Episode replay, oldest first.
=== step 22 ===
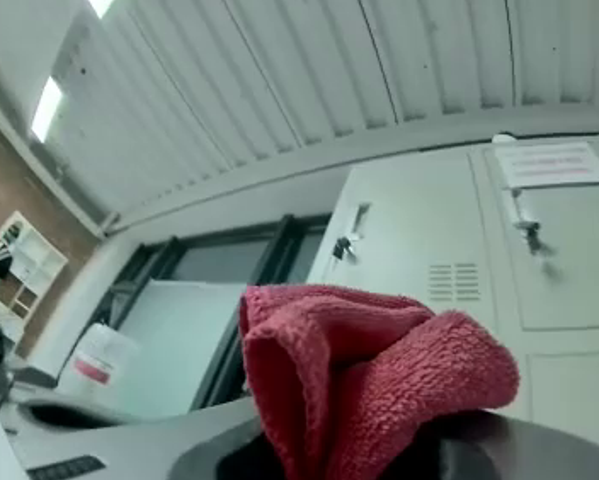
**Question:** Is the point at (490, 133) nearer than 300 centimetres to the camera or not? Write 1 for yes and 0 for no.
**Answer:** 1

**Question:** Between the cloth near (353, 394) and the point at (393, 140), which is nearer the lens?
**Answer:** The cloth near (353, 394)

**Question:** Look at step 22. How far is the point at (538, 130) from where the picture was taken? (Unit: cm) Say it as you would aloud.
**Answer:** Ninety-seven centimetres

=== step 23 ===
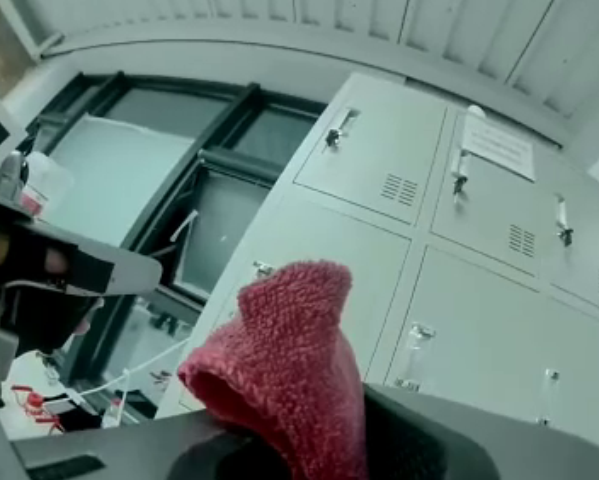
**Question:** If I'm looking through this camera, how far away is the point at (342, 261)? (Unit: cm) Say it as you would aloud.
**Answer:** Forty-four centimetres

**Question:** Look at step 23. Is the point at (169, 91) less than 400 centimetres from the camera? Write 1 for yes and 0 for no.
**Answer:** 1

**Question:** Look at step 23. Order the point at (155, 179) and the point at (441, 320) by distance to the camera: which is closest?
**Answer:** The point at (441, 320)

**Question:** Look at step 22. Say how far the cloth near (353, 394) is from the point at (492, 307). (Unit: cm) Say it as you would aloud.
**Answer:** Twenty-nine centimetres

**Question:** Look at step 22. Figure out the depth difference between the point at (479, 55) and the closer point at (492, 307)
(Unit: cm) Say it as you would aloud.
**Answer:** Seventy-seven centimetres

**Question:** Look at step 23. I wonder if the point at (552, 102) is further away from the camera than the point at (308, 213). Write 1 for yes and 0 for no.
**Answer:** 1

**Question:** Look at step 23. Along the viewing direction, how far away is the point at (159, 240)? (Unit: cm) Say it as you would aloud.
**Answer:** One hundred forty-five centimetres

